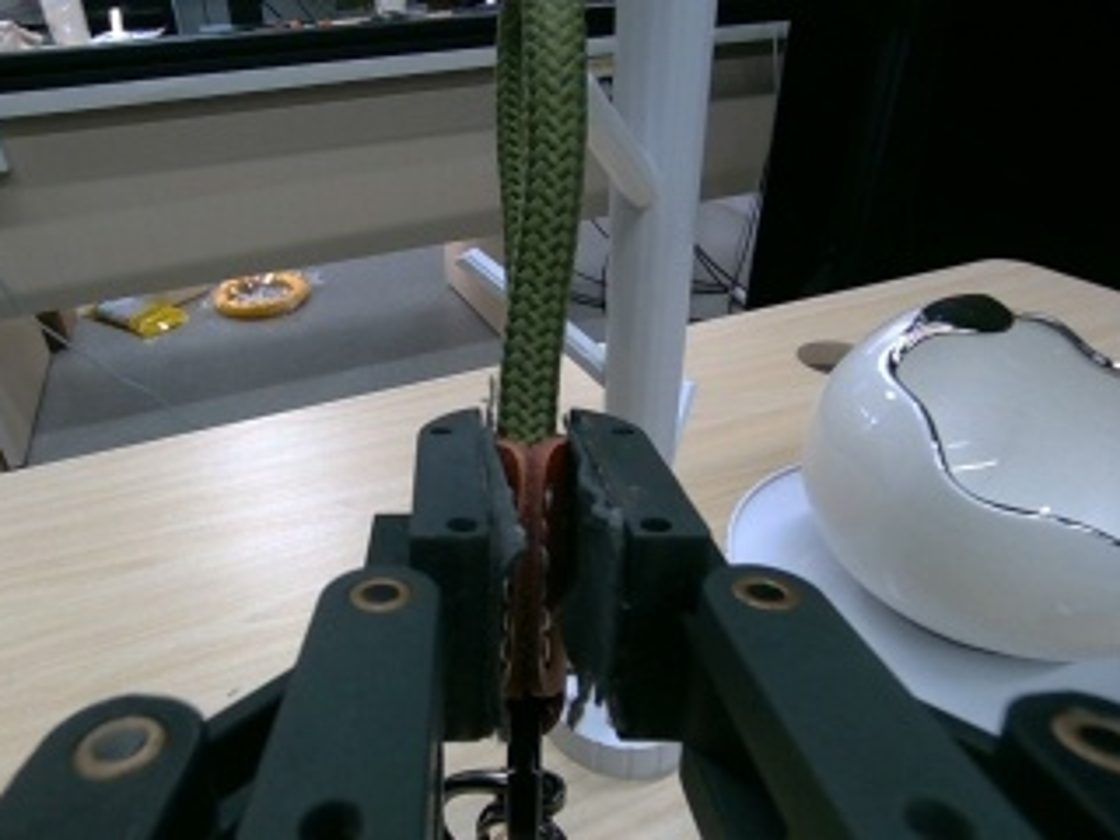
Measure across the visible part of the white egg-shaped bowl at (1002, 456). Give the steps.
Real span: about 11.3 cm
Edge pixels: (1004, 309), (1004, 652)
Apparent span = 652 - 309 = 343 px
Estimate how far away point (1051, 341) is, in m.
0.283
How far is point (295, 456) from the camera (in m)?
0.418
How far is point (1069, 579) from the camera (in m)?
0.214
